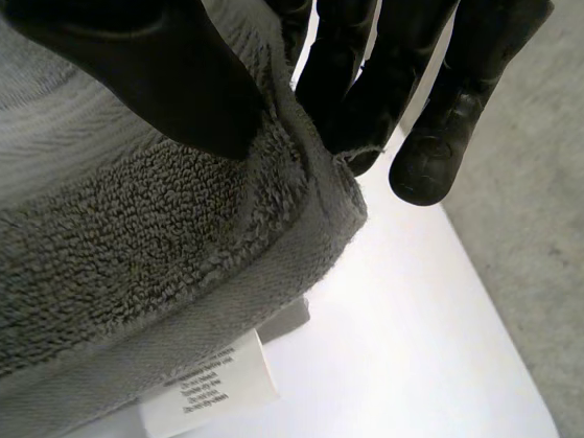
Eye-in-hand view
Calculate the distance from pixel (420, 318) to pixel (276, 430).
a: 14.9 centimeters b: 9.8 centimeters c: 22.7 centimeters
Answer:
c
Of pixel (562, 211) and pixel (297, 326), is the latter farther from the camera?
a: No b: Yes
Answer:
a
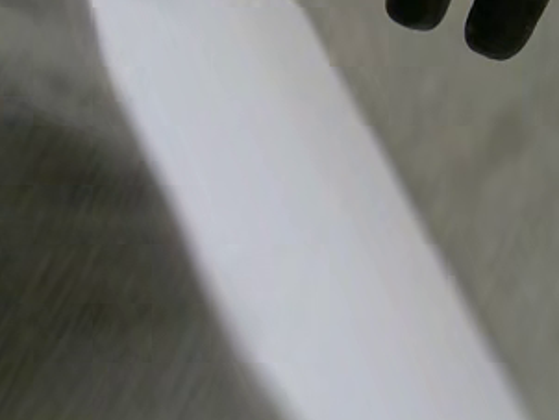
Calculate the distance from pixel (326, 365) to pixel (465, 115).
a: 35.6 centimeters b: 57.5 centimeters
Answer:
a
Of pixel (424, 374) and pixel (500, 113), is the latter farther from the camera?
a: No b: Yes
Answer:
b
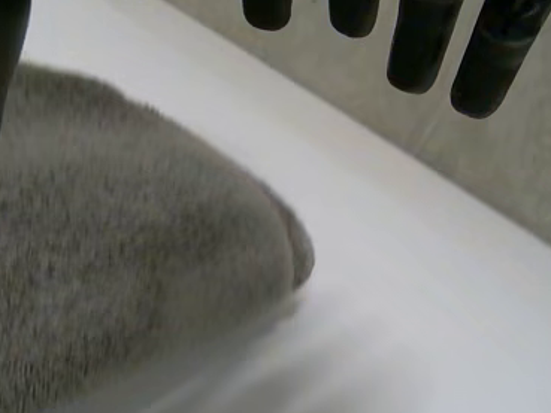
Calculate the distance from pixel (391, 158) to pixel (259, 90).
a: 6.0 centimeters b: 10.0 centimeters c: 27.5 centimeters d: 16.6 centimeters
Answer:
d
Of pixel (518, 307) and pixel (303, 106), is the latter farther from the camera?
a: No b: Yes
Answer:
b
